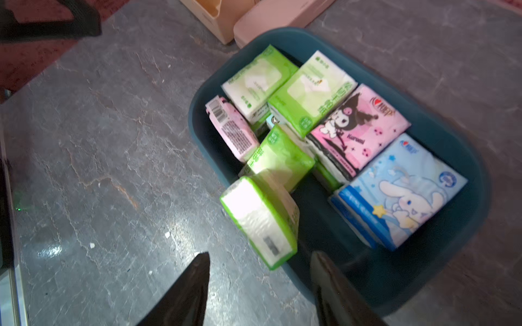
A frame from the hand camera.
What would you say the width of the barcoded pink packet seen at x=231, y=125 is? 3.0 centimetres
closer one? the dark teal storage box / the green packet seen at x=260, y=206 The green packet
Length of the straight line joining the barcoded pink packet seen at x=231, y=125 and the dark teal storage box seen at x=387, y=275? 17.9 centimetres
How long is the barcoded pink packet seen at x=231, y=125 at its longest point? 7.6 centimetres
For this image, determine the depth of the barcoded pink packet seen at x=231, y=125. 19.1 centimetres
